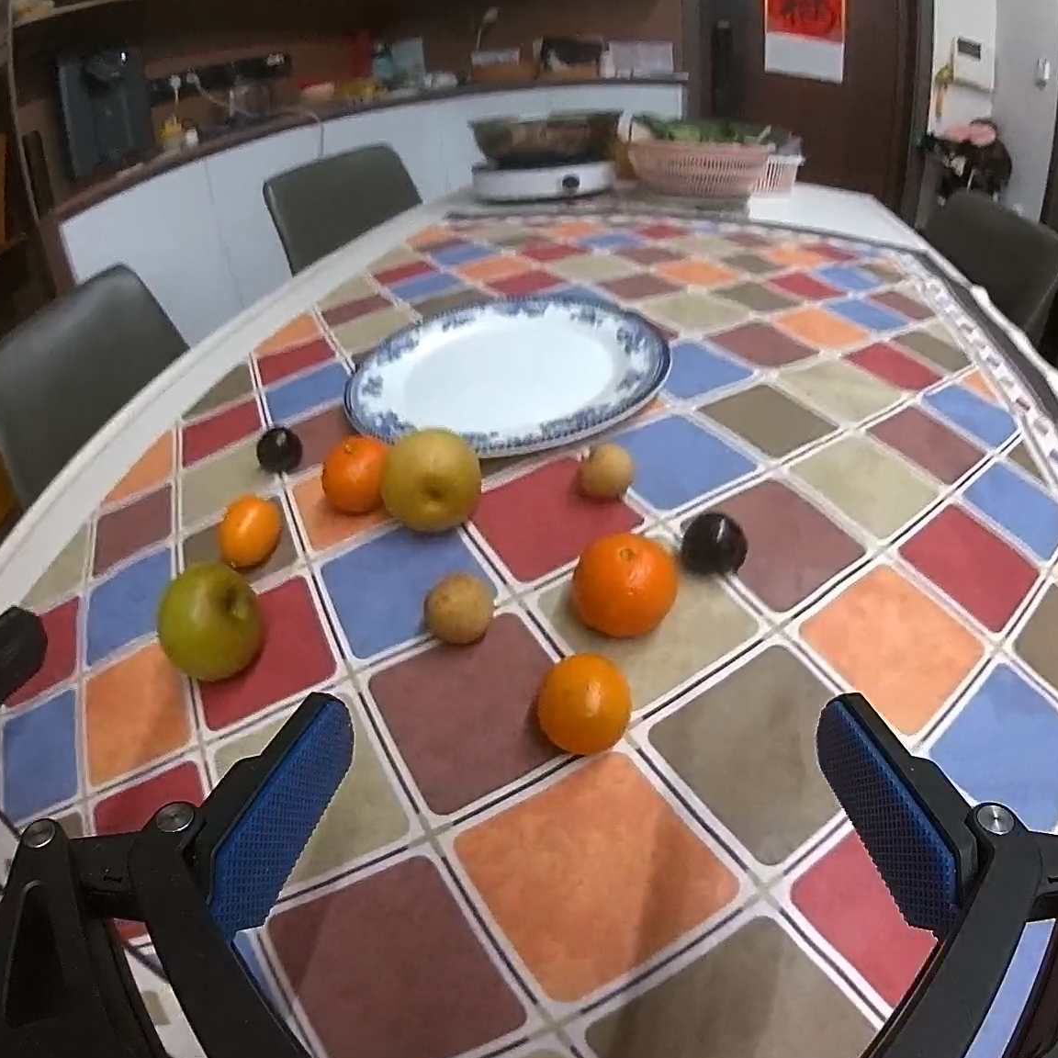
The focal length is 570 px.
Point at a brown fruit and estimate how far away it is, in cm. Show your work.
Location: (456, 607)
Edge pixels: (458, 572), (458, 644)
Apparent size = 644 − 572 = 72 px
True size ≈ 2.7 cm
Depth = focal length × true size ÷ apparent size = 570 × 2.7 ÷ 72 = 21.4 cm
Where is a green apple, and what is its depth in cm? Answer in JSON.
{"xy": [211, 632], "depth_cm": 18.3}
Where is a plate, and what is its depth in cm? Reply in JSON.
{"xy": [543, 370], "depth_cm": 36.8}
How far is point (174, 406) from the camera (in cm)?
39.2
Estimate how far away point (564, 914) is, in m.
0.143
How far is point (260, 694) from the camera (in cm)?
20.0
